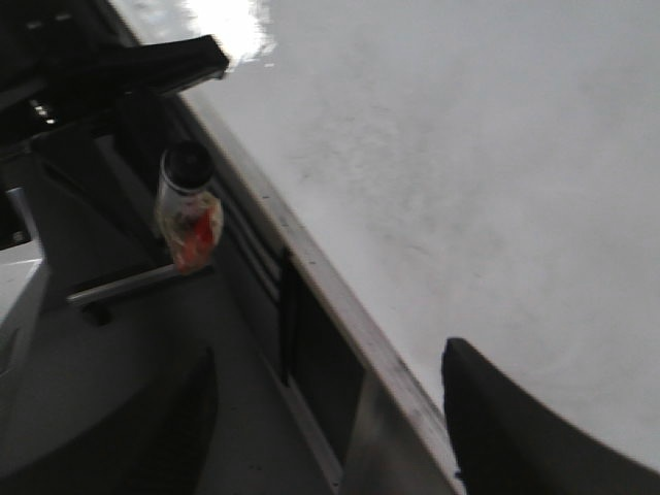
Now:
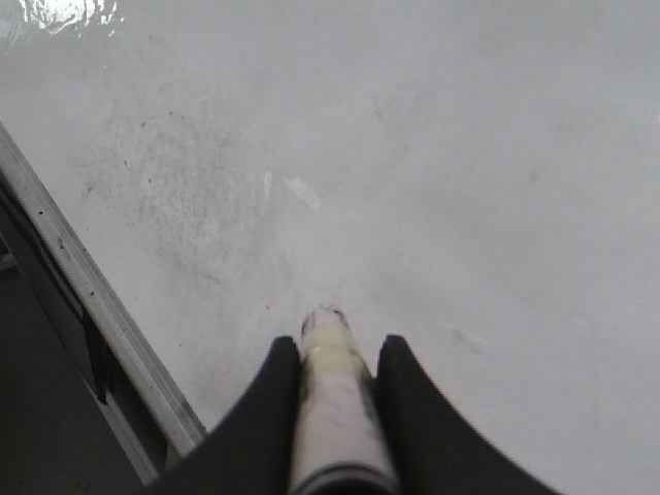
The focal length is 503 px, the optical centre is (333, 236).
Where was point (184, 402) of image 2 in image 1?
[399, 360]
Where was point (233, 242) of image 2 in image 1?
[440, 217]
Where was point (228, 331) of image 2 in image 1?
[438, 296]
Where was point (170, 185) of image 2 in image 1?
[377, 169]
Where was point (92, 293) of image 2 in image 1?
[312, 262]
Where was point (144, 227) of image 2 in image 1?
[355, 207]
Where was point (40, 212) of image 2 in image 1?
[265, 197]
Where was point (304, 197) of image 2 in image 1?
[512, 172]
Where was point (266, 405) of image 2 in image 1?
on the gripper
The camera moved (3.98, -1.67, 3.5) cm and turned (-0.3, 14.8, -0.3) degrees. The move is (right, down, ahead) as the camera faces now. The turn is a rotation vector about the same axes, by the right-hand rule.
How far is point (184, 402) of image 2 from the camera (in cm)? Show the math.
In image 1: (399, 360)
Lens distortion: small
Without the rotation = (399, 360) rotated by (0.3, -14.8, 0.3) degrees = (268, 357)
Parallax in x = 268 - 184 = 84 px
Pixels from centre = 268 - 333 = -65 px
Depth = (focal length * move right - pixels from centre * move ahead) / parallax = (503 * 3.98 - (-65) * 3.5) / 84 = (2001.94 - (-227.5)) / 84 = 2229.44 / 84 = 26.5 cm
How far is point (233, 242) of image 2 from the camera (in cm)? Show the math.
In image 1: (440, 217)
Lens distortion: small
Without the rotation = (440, 217) rotated by (0.3, -14.8, 0.3) degrees = (309, 215)
Parallax in x = 309 - 233 = 76 px
Pixels from centre = 309 - 333 = -24 px
Depth = (focal length * move right - pixels from centre * move ahead) / parallax = (503 * 3.98 - (-24) * 3.5) / 76 = (2001.94 - (-84)) / 76 = 2085.94 / 76 = 27.4 cm
